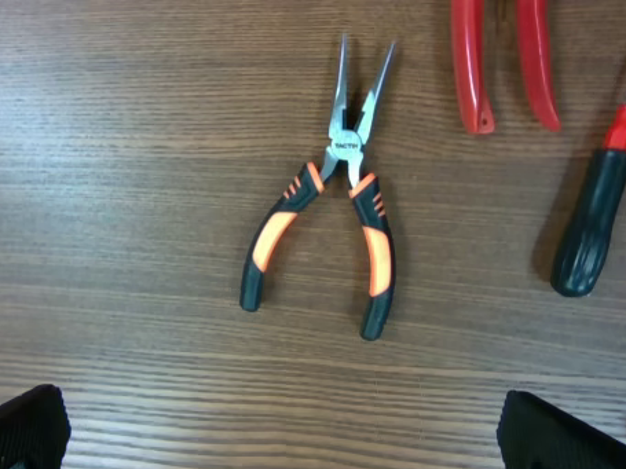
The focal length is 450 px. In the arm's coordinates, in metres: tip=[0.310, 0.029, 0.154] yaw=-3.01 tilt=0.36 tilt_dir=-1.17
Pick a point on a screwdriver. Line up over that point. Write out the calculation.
Screwdriver: at (581, 255)
Where the gripper would land: (312, 283)
Offset right in the image ≈ 0.135 m
Offset up in the image ≈ 0.020 m
Image right, in the arm's axes = (cos(yaw), sin(yaw)) = (cos(-3.01), sin(-3.01)) = (-0.991, -0.131)
Image up, in the arm's axes = (-sin(yaw), cos(yaw)) = (0.131, -0.991)
Move = offset right * image right + offset up * image up = 0.135 * (-0.991, -0.131) + 0.020 * (0.131, -0.991) = (-0.131, -0.038) m
Target = tip + move = (0.310, 0.029) + (-0.131, -0.038) = (0.179, -0.009) m
Length of the move = sqrt((-0.131)^2 + (-0.038)^2) = 0.136 m
Already lined up (within 0.02 m)? 0.136 >= 0.02, so no
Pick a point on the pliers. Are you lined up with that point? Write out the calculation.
Pliers: at (346, 149)
Where the gripper would land: (312, 283)
Offset right in the image ≈ 0.018 m
Offset up in the image ≈ 0.074 m
Image right, in the arm's axes = (cos(yaw), sin(yaw)) = (cos(-3.01), sin(-3.01)) = (-0.991, -0.131)
Image up, in the arm's axes = (-sin(yaw), cos(yaw)) = (0.131, -0.991)
Move = offset right * image right + offset up * image up = 0.018 * (-0.991, -0.131) + 0.074 * (0.131, -0.991) = (-0.008, -0.076) m
Target = tip + move = (0.310, 0.029) + (-0.008, -0.076) = (0.302, -0.047) m
Length of the move = sqrt((-0.008)^2 + (-0.076)^2) = 0.076 m
Lined up (within 0.02 m)? 0.076 >= 0.02, so no
